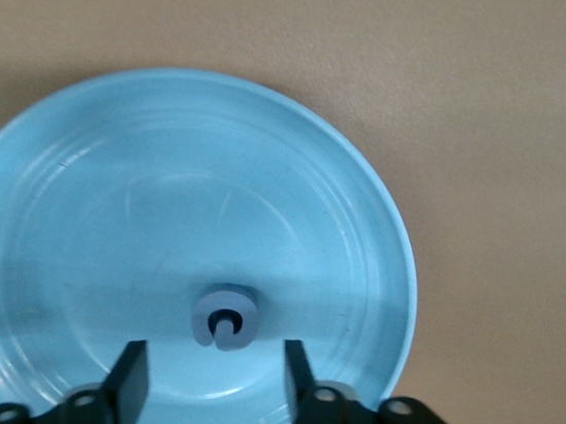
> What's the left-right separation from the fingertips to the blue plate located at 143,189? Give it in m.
0.030 m left, more or less.
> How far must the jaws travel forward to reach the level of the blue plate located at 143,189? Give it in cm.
It's 1.3 cm.
